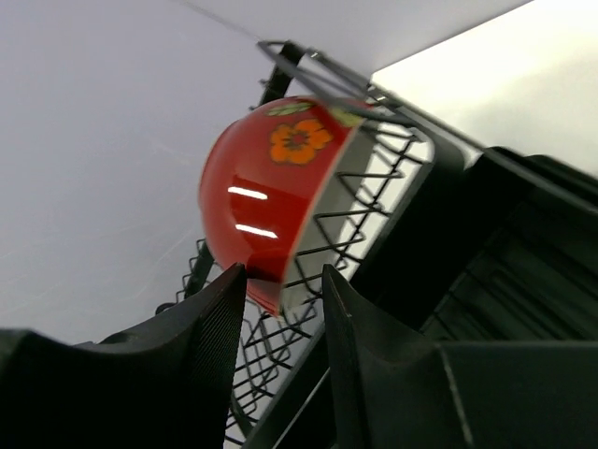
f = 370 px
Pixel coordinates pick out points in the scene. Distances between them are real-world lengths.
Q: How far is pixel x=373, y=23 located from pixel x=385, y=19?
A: Approx. 1.6 centimeters
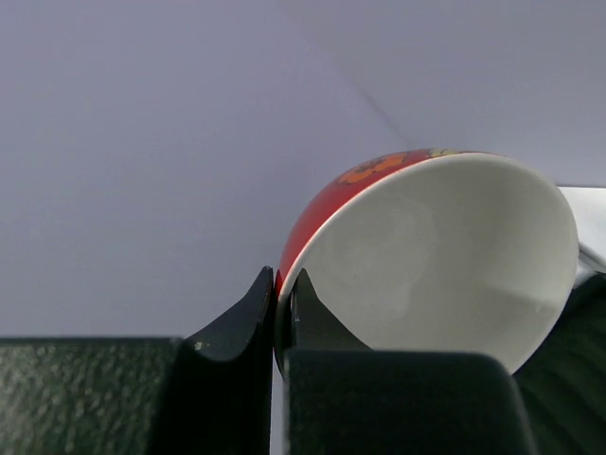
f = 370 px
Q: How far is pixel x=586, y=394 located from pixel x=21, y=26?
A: Approx. 59.1 centimeters
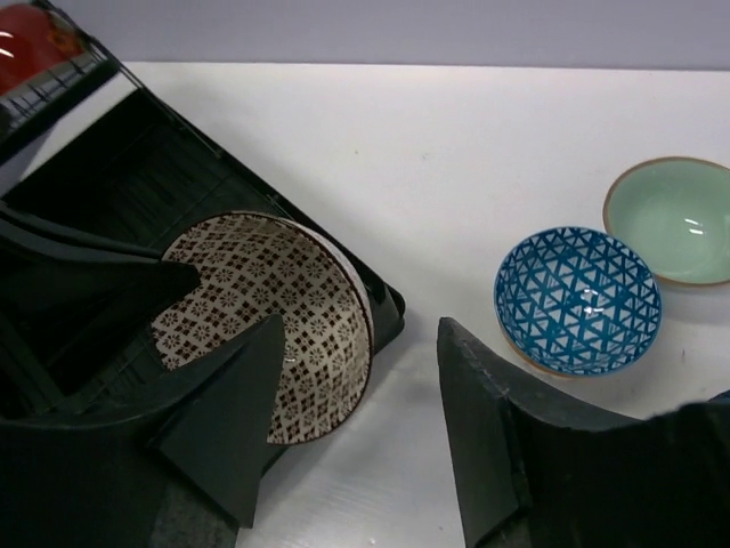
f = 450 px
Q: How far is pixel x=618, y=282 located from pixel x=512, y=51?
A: Approx. 31.5 centimeters
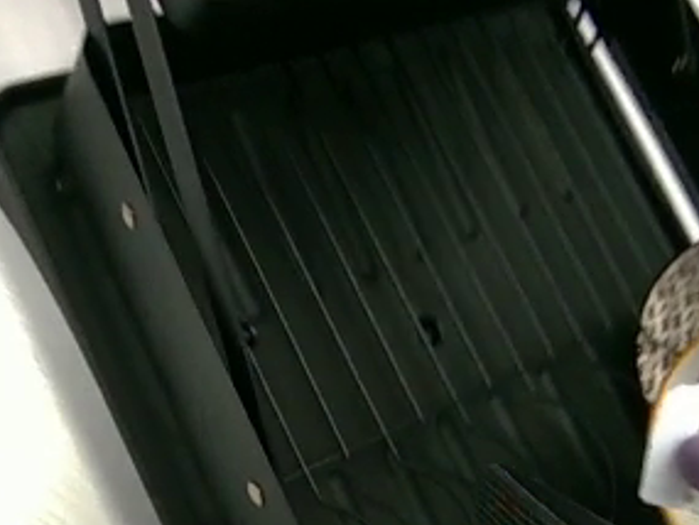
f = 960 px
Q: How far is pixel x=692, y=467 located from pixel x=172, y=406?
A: Approx. 19.7 centimeters
